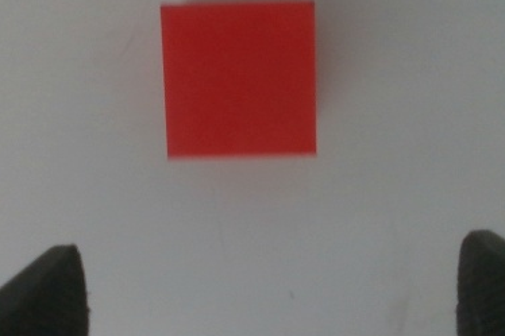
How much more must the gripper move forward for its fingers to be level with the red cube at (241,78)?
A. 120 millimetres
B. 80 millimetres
B
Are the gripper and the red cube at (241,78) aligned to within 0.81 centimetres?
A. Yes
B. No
B
